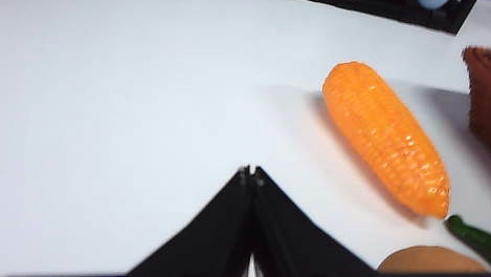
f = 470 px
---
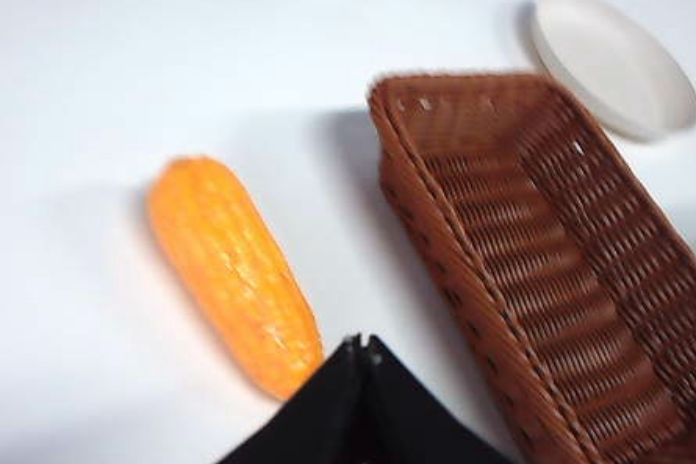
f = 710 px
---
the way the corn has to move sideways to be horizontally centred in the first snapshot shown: left.
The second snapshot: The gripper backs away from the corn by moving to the right.
